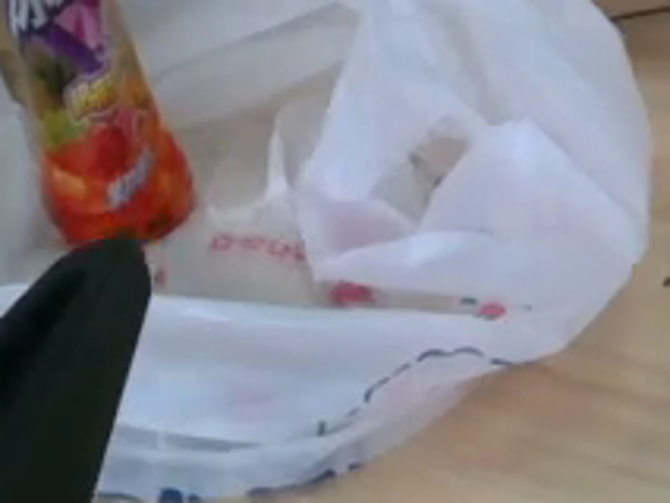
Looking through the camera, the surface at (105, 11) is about 0.42 metres away.
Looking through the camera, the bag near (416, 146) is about 0.39 metres away.
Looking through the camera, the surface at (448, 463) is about 0.31 metres away.
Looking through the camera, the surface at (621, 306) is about 0.35 metres away.
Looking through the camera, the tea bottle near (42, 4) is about 0.41 metres away.
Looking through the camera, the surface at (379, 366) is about 0.30 metres away.
